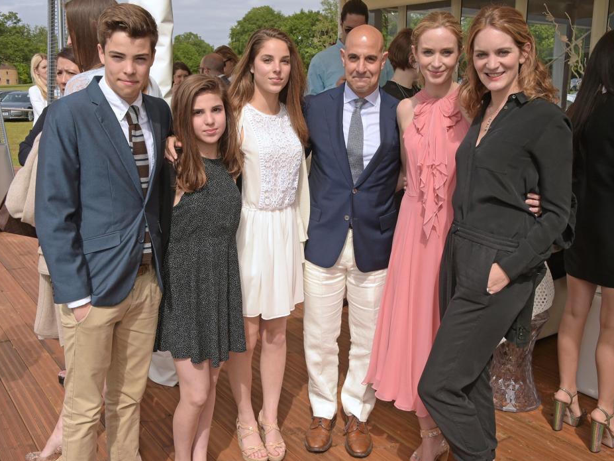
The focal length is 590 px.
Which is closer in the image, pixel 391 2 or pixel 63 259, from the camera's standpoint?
pixel 63 259

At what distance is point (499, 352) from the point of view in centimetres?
317

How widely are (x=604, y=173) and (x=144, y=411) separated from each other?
2570mm

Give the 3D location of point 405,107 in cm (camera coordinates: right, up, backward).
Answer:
(43, 54, -256)

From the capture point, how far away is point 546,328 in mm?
3833

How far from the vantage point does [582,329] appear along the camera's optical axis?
2.95 meters

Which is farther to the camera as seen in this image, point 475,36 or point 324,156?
point 324,156

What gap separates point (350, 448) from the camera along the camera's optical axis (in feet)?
9.01

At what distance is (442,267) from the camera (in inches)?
89.5

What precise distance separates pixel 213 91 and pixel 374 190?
0.81 meters

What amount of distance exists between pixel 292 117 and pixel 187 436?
56.0 inches

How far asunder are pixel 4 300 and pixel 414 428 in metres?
3.47

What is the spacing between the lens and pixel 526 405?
3147 millimetres

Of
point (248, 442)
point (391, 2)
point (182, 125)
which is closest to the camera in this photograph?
point (182, 125)

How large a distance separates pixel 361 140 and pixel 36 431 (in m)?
2.11

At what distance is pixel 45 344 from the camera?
391 centimetres

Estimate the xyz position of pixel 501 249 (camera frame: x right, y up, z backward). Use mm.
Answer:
(668, -66, -2009)

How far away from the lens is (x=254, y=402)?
3209 millimetres

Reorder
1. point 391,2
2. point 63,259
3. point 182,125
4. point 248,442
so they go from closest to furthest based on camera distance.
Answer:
point 63,259 < point 182,125 < point 248,442 < point 391,2

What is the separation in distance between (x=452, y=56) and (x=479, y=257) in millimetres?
860

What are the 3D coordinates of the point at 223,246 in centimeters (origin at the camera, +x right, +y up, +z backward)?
(-33, -6, -234)

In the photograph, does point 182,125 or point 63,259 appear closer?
point 63,259

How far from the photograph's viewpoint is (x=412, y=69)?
3.95 m
